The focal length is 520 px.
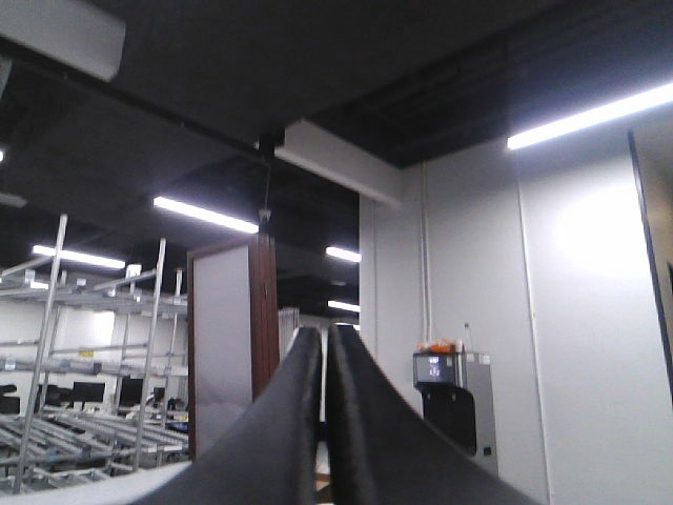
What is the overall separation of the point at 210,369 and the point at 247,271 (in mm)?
476

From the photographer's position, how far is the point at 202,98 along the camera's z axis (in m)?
3.110

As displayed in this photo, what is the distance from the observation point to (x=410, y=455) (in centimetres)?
6.9

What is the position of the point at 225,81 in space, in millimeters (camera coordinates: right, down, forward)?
(-550, -853, 2945)

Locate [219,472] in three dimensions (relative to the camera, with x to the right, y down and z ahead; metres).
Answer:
(-0.013, 0.029, 0.063)

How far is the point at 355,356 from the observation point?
0.101 meters

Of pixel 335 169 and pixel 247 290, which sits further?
pixel 335 169

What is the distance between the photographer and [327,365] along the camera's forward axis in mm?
105

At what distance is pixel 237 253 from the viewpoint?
7.208 feet

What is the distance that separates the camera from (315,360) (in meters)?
0.099

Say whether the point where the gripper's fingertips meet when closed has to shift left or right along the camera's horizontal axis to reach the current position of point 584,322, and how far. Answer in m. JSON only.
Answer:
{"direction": "right", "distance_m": 1.745}

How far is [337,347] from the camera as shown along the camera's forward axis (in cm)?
10.6

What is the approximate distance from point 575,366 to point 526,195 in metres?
1.284

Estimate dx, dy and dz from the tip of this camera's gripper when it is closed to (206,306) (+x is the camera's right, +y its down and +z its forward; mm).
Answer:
(-516, 304, 2188)

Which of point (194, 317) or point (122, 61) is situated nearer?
point (194, 317)

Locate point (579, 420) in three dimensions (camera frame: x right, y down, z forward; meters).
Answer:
(1.662, 1.217, 3.363)

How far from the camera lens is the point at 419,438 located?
0.073 meters

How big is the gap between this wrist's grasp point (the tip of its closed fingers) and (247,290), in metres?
2.028

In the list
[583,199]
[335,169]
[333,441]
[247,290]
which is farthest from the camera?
[335,169]

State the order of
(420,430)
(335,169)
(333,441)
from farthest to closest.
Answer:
(335,169) > (333,441) > (420,430)

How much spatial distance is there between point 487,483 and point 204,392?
2353 mm

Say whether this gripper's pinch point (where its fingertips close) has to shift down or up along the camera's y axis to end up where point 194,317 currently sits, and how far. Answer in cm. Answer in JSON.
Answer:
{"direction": "down", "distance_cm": 33.0}

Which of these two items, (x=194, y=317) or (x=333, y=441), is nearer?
(x=333, y=441)

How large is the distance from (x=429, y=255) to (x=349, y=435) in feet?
14.625

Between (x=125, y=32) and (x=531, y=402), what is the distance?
3.419m

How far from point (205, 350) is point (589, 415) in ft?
8.336

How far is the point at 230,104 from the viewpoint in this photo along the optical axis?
3.174 metres
